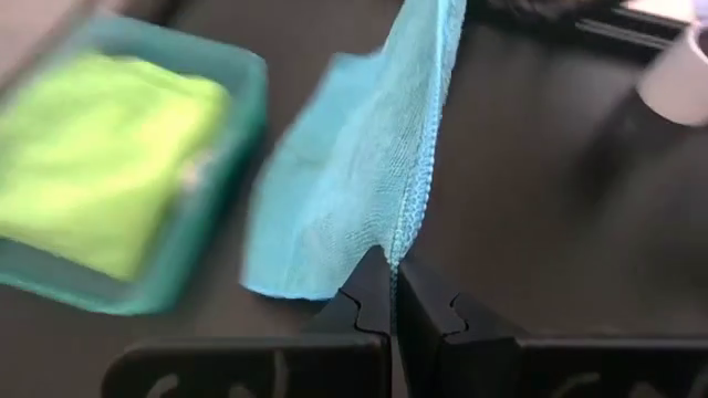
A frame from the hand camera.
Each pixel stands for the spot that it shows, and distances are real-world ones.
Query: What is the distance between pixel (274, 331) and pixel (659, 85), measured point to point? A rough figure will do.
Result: 52 centimeters.
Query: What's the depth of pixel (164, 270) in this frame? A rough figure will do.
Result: 27 centimeters.
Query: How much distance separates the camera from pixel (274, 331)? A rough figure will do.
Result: 30 centimeters.
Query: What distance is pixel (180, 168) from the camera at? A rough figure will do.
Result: 31 centimeters.
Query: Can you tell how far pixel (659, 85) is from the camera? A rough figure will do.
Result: 43 centimeters.
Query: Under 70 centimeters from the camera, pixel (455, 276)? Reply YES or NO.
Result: YES.
